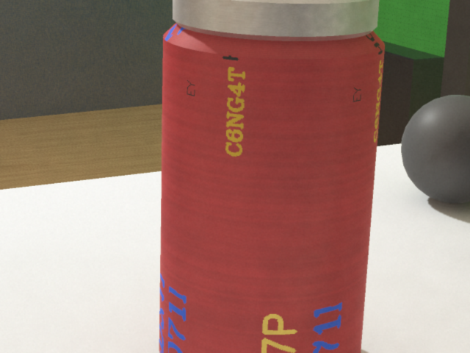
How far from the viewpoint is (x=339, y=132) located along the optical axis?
347 millimetres

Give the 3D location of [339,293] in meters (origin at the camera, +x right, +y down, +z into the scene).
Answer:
(0.039, 0.043, 0.368)

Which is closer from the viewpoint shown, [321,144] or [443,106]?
[321,144]

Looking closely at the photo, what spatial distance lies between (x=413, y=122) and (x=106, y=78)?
356.6 centimetres

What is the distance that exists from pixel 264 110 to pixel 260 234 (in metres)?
0.045

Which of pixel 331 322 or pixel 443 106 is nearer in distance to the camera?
pixel 331 322

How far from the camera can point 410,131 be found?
0.602m

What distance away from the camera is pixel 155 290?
0.475m

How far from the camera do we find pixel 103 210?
583mm

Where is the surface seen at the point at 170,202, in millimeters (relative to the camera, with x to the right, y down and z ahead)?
(-24, 10, 370)

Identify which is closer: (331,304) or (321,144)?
(321,144)

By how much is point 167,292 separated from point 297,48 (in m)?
0.110

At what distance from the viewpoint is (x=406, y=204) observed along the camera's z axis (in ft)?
2.010

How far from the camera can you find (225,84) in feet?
1.112

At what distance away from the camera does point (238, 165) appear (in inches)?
13.59

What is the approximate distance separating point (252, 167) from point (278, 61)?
38 mm

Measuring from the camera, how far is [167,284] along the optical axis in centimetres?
38.1
